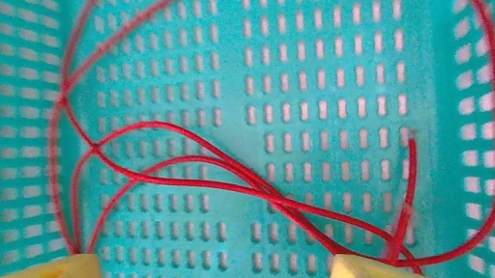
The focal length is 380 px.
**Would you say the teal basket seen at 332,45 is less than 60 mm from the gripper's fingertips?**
no

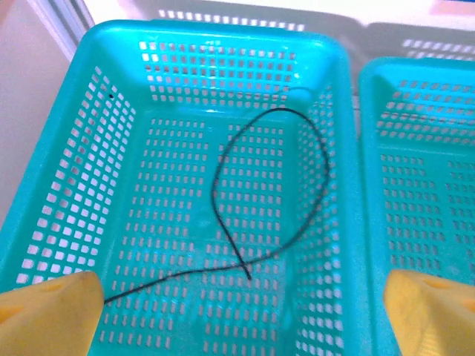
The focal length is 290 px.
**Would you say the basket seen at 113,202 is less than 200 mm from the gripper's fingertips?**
no

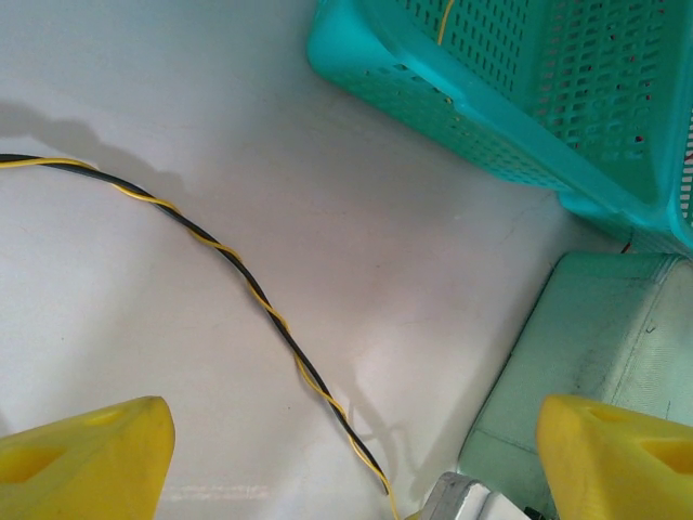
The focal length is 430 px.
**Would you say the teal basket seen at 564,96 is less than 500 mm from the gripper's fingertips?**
yes

